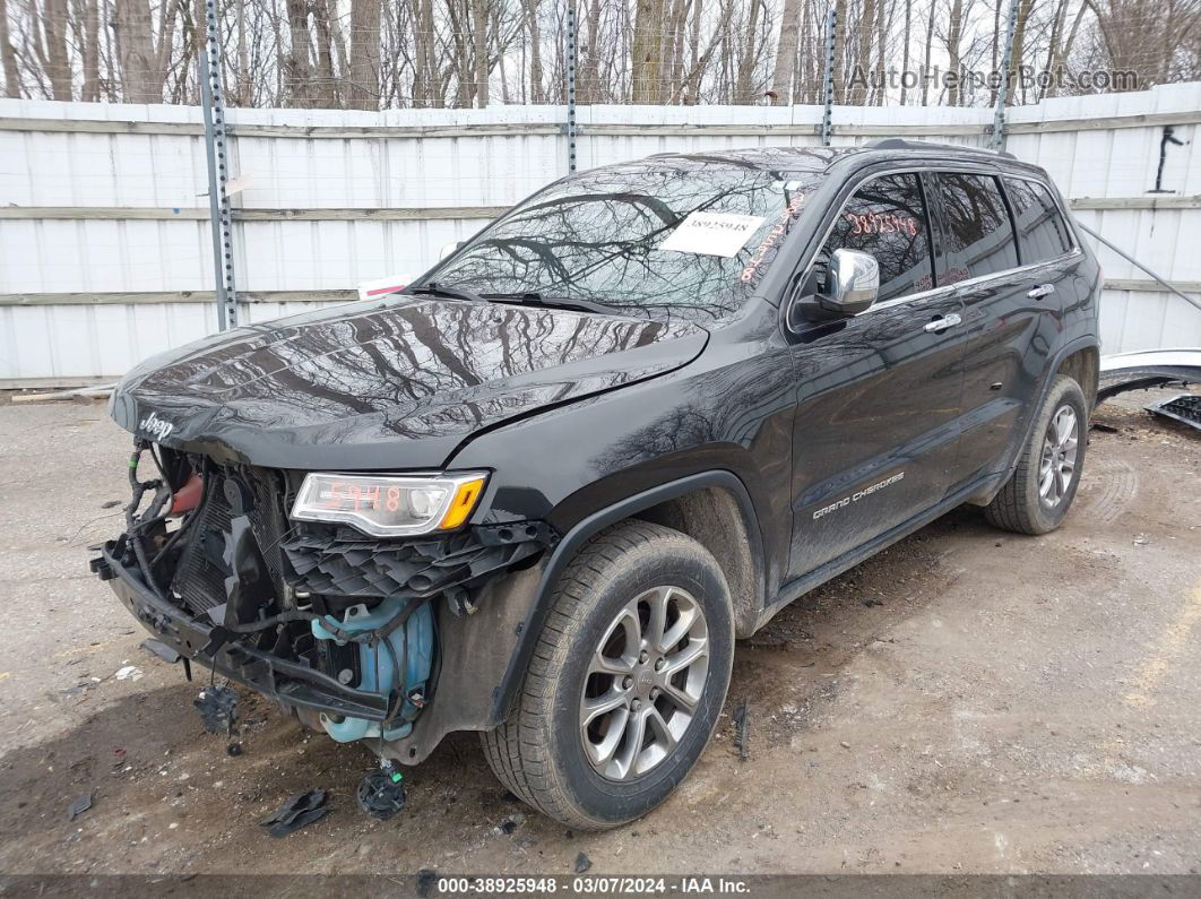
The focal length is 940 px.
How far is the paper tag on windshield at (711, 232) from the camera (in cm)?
323.6
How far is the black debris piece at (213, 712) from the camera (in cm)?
265.2
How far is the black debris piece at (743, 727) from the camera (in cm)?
311.7
